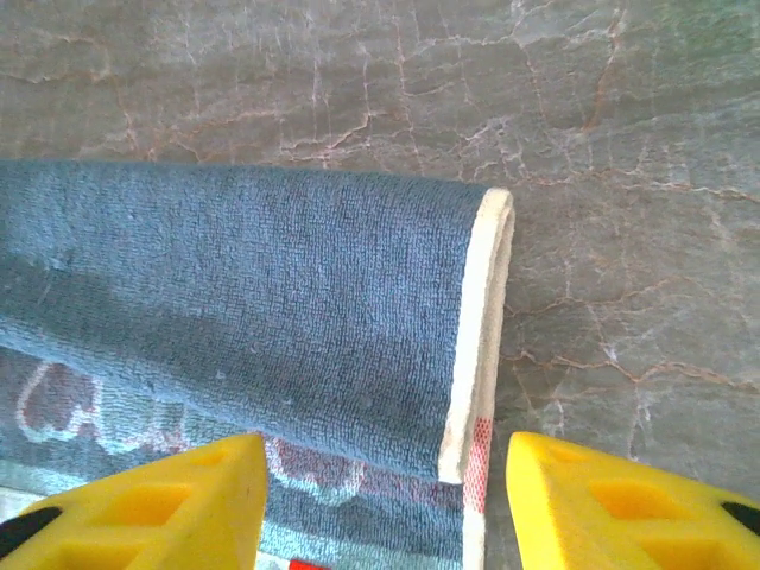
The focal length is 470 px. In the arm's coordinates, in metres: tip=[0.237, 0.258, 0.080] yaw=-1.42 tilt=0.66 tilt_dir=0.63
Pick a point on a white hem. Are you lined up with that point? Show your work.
White hem: at (476, 333)
Where the gripper would land, going straight down: (437, 420)
Offset right in the picture ~ 0.012 m
Offset up in the picture ~ 0.025 m
Picture right, in the arm's axes = (cos(yaw), sin(yaw)) = (cos(-1.42), sin(-1.42)) = (0.150, -0.989)
Picture up, in the arm's axes = (-sin(yaw), cos(yaw)) = (0.989, 0.150)
Move = offset right * picture right + offset up * picture up = 0.012 * (0.150, -0.989) + 0.025 * (0.989, 0.150) = (0.027, -0.008) m
Target = tip + move = (0.237, 0.258) + (0.027, -0.008) = (0.264, 0.250) m
Length of the move = sqrt(0.027**2 + (-0.008)**2) = 0.028 m
Lined up (within 0.02 m)? 0.028 >= 0.02, so no
